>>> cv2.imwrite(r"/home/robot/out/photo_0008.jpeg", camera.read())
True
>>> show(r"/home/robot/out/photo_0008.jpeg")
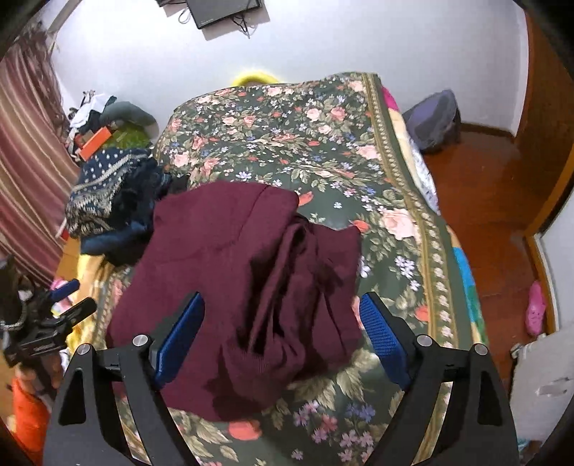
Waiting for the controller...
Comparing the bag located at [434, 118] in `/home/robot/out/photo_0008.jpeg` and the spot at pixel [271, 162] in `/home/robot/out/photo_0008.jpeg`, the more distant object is the bag located at [434, 118] in `/home/robot/out/photo_0008.jpeg`.
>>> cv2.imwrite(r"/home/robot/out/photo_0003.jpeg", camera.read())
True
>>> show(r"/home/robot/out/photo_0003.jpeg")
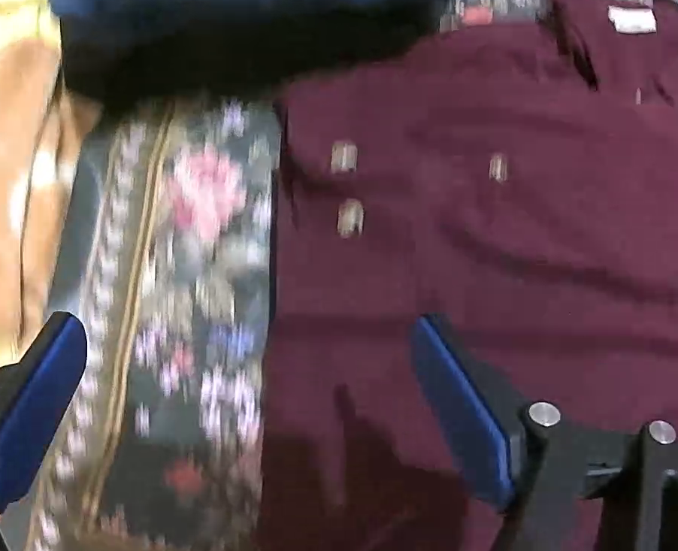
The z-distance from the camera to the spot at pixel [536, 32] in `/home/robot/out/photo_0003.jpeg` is 282 millimetres.
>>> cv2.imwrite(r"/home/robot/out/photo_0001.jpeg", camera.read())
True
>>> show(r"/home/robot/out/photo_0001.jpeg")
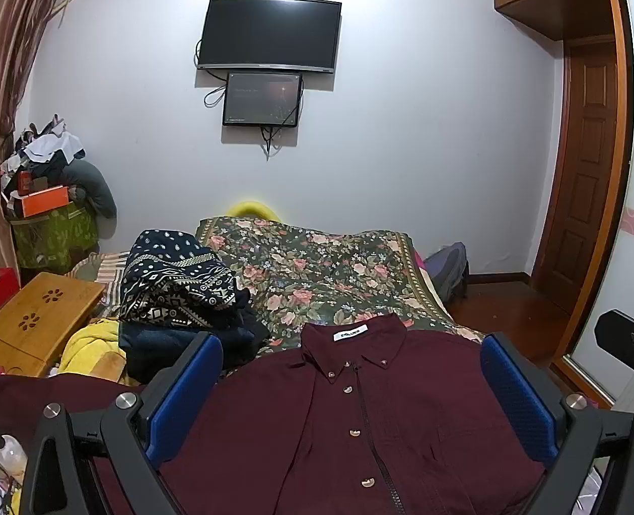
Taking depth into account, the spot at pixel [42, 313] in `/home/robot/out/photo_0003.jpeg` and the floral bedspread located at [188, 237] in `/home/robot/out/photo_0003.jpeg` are 99 millimetres apart.
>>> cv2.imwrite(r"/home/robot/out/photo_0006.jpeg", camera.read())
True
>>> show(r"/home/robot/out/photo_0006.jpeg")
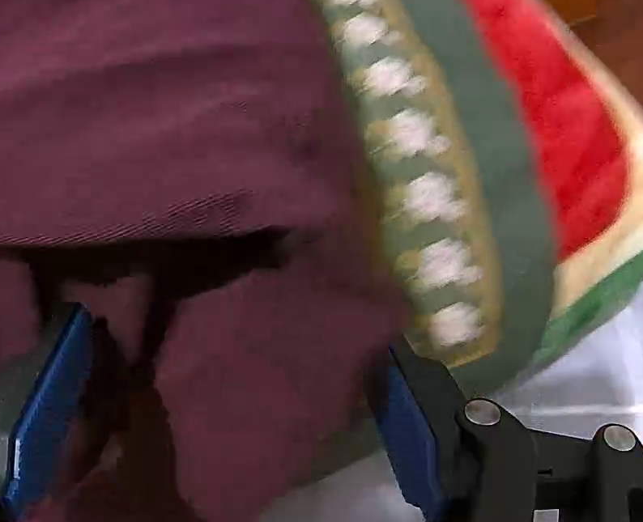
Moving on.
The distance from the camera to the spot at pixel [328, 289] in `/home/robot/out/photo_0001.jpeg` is 716 millimetres.
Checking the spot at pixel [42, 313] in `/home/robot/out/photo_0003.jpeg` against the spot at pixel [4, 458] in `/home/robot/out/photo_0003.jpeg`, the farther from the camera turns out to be the spot at pixel [42, 313] in `/home/robot/out/photo_0003.jpeg`.
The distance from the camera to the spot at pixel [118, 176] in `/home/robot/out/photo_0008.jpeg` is 348 millimetres.
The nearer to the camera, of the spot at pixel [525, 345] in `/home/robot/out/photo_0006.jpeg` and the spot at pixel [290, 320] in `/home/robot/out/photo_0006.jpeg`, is the spot at pixel [290, 320] in `/home/robot/out/photo_0006.jpeg`.
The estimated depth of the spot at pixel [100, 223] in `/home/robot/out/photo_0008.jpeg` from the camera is 342 millimetres.
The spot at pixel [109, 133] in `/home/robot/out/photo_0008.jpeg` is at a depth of 1086 millimetres.
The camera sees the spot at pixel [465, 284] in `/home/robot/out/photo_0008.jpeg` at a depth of 200 millimetres.
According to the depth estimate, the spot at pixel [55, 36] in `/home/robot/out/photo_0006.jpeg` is 109 millimetres from the camera.
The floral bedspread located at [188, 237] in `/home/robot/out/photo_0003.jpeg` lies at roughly 256 millimetres from the camera.
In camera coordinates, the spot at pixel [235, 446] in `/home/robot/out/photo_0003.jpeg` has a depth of 225 millimetres.
